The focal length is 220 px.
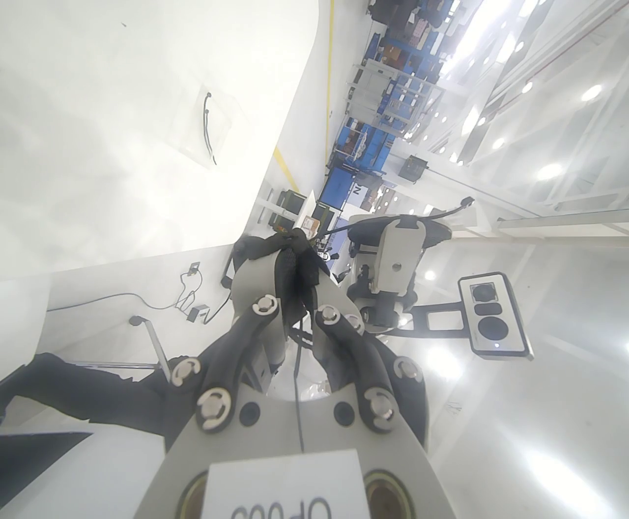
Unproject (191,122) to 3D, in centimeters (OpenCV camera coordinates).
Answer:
(-15.0, -18.3, 29.7)

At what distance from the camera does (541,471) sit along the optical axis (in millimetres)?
2989

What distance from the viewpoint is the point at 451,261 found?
5249mm

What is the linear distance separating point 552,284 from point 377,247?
17.958ft

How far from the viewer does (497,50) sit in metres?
4.411

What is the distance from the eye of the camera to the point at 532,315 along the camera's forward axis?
147.78 inches

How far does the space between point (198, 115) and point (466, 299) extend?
384 mm

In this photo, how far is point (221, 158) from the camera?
39.7 centimetres

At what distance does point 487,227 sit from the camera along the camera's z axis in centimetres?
474.9

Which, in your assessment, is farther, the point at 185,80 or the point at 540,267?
the point at 540,267

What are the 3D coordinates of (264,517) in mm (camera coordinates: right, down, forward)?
(-8, 53, 45)

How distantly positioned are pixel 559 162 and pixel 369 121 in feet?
11.155

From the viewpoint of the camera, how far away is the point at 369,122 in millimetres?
4847

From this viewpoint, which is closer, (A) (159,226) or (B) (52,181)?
(B) (52,181)

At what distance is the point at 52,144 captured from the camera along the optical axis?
0.572 ft

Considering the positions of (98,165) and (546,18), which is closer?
(98,165)

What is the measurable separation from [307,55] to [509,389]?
528.6 cm
